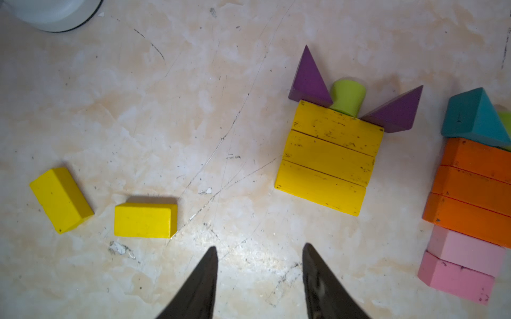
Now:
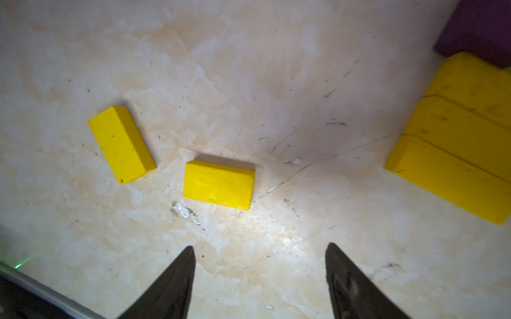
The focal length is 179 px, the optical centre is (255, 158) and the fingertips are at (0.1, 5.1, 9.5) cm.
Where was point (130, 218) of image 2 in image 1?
[71, 264]
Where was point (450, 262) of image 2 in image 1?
[341, 253]
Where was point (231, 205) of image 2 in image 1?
[156, 236]
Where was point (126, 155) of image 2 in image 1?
[63, 208]
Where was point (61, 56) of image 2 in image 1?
[9, 133]
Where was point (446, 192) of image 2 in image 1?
[315, 198]
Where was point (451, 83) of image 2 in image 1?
[298, 121]
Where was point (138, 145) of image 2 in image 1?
[75, 197]
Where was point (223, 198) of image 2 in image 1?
[147, 231]
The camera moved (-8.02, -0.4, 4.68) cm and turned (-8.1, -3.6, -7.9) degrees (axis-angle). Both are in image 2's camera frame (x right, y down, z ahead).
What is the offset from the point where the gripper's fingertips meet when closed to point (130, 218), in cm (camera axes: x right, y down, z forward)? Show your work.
Same point in image 1: (71, 264)
Lens distortion: small
Corrected for the turn = (71, 264) rotated by (8.1, 3.6, 7.9) degrees = (93, 206)
Parallax in x = 93 - 130 = -37 px
Pixels from centre = 93 - 255 = -162 px
Depth = (focal length * move right - pixels from centre * move ahead) / parallax = (179 * (-8.02) - (-162) * 4.68) / (-37) = (-1435.58 - (-758.16)) / (-37) = -677.42 / (-37) = 18.3 cm
Right of the camera: about -12.8 cm
Down from the camera: about 5.8 cm
From the fingertips = (right, down, depth) - fingertips = (-12.8, 5.8, 18.3) - (0.1, 5.1, 9.5) = (-12.9, 0.7, 8.8) cm
Would closing now pinch that exact spot? no
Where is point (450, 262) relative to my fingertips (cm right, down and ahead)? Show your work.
Same point in image 1: (341, 253)
Lens distortion: small
Corrected for the turn = (341, 253) rotated by (8.1, 3.6, 7.9) degrees = (337, 236)
Parallax in x = 337 - 450 = -113 px
Pixels from centre = 337 - 255 = 82 px
Depth = (focal length * move right - pixels from centre * move ahead) / parallax = (179 * (-8.02) - 82 * 4.68) / (-113) = (-1435.58 - 383.76) / (-113) = -1819.34 / (-113) = 16.1 cm
Right of the camera: about 17.6 cm
Down from the camera: about 8.8 cm
From the fingertips = (right, down, depth) - fingertips = (17.6, 8.8, 16.1) - (0.1, 5.1, 9.5) = (17.5, 3.7, 6.6) cm
Would closing now pinch that exact spot? no
